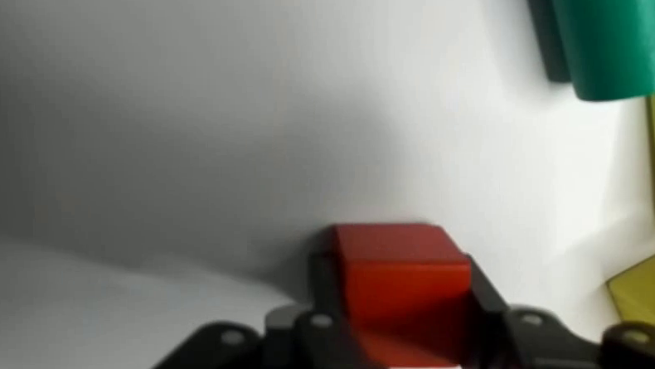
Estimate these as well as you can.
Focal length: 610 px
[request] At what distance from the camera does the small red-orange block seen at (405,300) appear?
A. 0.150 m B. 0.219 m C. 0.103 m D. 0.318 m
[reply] A
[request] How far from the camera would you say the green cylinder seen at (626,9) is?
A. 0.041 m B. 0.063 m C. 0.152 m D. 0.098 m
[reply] C
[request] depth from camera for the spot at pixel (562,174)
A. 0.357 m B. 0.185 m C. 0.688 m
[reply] B
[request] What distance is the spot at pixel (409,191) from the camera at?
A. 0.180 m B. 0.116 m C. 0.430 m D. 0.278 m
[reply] A
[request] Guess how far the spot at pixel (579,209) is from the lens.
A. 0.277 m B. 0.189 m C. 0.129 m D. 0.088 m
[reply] B
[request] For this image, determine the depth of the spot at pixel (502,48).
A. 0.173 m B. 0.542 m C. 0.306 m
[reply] A
